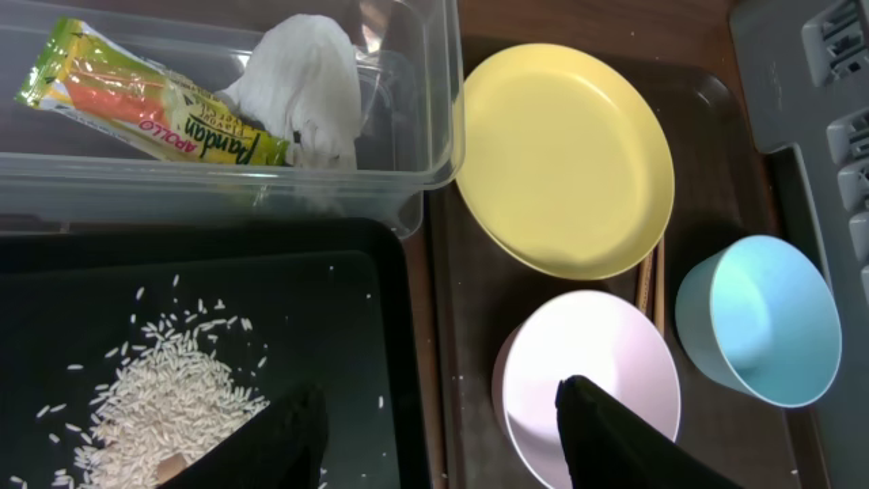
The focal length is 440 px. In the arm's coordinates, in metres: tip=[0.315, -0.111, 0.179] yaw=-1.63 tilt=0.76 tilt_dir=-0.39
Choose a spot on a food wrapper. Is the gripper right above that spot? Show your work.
Food wrapper: at (106, 87)
Spot straight below the gripper: (346, 375)
Offset right in the image ≈ -0.141 m
Offset up in the image ≈ 0.151 m
Image right, in the arm's axes = (cos(yaw), sin(yaw)) = (cos(-1.63), sin(-1.63)) = (-0.059, -0.998)
Image up, in the arm's axes = (-sin(yaw), cos(yaw)) = (0.998, -0.059)
Move = offset right × image right + offset up × image up = -0.141 × (-0.059, -0.998) + 0.151 × (0.998, -0.059) = (0.159, 0.132) m
Goal = tip + move = (0.315, -0.111) + (0.159, 0.132) = (0.474, 0.021) m
Length of the move = √(0.159² + 0.132²) = 0.207 m
Lined up (within 0.02 m)? 0.207 ≥ 0.02, so no
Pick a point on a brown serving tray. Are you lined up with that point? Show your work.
Brown serving tray: at (750, 440)
Spot straight below the gripper: (346, 375)
Offset right in the image ≈ 0.305 m
Offset up in the image ≈ -0.050 m
Image right, in the arm's axes = (cos(yaw), sin(yaw)) = (cos(-1.63), sin(-1.63)) = (-0.059, -0.998)
Image up, in the arm's axes = (-sin(yaw), cos(yaw)) = (0.998, -0.059)
Move = offset right × image right + offset up × image up = 0.305 × (-0.059, -0.998) + (-0.050) × (0.998, -0.059) = (-0.068, -0.301) m
Goal = tip + move = (0.315, -0.111) + (-0.068, -0.301) = (0.247, -0.412) m
Length of the move = √((-0.068)² + (-0.301)²) = 0.309 m
Lined up (within 0.02 m)? 0.309 ≥ 0.02, so no
